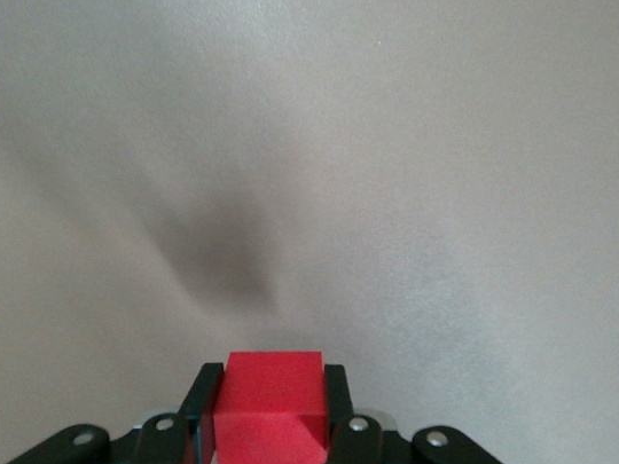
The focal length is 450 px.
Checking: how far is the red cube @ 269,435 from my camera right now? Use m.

0.128

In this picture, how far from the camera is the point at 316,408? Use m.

0.130

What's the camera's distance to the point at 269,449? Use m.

0.130

